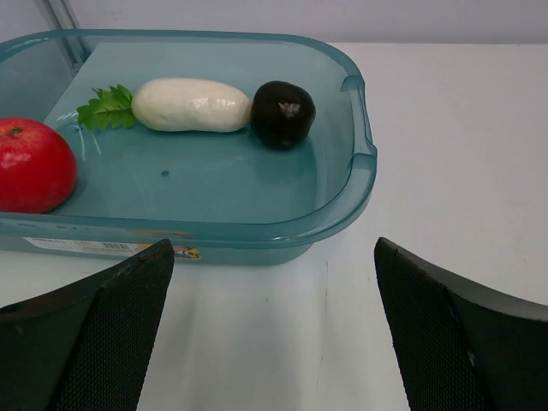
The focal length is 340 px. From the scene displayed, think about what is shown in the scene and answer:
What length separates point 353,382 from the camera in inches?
8.47

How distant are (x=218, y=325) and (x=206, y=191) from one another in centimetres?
12.9

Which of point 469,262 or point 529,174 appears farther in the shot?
point 529,174

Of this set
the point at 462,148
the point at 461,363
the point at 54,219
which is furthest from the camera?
the point at 462,148

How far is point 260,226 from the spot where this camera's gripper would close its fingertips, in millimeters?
44

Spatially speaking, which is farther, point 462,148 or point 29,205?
point 462,148

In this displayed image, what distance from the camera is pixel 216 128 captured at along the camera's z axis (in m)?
0.345

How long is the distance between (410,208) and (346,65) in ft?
0.466

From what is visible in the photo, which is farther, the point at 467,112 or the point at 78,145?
the point at 467,112

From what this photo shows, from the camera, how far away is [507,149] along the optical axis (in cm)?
35.4

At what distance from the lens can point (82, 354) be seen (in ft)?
0.266

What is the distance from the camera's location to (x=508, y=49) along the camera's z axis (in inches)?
19.30

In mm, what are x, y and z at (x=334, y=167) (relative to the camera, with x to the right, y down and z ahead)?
(55, -39, 319)

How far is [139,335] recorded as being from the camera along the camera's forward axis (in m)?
0.114

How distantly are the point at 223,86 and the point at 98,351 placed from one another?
0.298 m

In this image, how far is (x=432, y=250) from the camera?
0.277 metres

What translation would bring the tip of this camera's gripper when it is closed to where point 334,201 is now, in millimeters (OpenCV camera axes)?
(37, -22, 56)

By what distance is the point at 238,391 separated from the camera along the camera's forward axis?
0.212m

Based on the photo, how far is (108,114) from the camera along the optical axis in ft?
1.153

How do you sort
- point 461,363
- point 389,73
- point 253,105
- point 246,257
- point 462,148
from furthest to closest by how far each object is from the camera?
point 389,73, point 462,148, point 253,105, point 246,257, point 461,363

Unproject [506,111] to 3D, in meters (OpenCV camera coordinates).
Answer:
(0.274, -0.115, 0.396)

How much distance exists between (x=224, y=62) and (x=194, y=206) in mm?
168

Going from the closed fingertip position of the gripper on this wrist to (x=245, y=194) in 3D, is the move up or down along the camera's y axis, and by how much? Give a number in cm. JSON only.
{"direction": "up", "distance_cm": 3.0}

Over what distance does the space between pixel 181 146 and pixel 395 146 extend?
0.227m

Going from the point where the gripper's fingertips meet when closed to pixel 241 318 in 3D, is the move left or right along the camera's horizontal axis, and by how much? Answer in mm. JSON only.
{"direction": "left", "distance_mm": 23}

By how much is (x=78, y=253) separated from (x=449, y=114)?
0.414 meters

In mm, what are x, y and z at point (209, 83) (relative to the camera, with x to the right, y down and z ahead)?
(-69, -127, 338)
